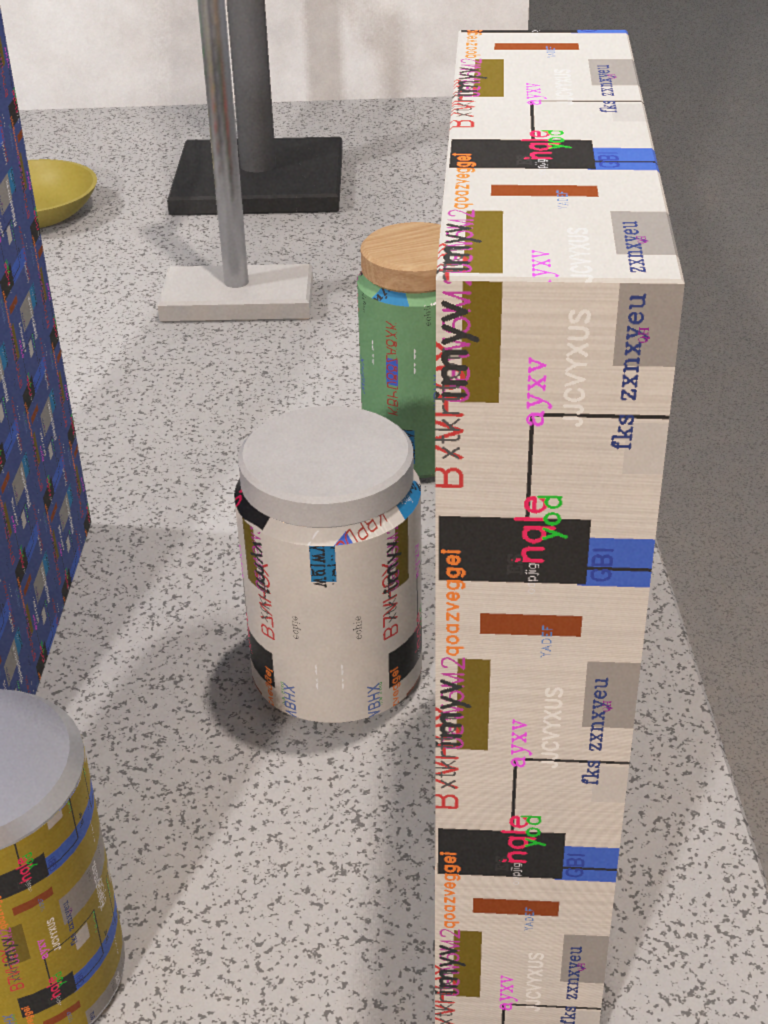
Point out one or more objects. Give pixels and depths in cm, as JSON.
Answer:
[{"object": "jar", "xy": [331, 562], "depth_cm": 54.9}]

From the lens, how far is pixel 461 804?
1.348 feet

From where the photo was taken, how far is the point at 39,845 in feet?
1.402

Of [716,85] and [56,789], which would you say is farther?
[716,85]

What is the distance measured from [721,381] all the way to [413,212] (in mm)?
1411

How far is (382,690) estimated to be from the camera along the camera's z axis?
59.7cm

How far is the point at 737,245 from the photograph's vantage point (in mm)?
2772

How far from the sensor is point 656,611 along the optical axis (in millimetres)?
664

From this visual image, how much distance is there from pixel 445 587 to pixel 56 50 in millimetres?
994

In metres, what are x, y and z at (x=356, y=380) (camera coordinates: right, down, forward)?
(-0.017, -0.079, 0.846)

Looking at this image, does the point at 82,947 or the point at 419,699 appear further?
the point at 419,699

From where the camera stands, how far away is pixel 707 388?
232.9 centimetres

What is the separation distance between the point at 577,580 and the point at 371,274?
368 mm

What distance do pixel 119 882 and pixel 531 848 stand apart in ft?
0.634

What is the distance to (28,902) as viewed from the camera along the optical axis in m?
0.435

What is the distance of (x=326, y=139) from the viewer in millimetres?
1129

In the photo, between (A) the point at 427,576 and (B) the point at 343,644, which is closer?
(B) the point at 343,644

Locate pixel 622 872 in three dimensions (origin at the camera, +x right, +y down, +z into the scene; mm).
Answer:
(92, 139, 538)
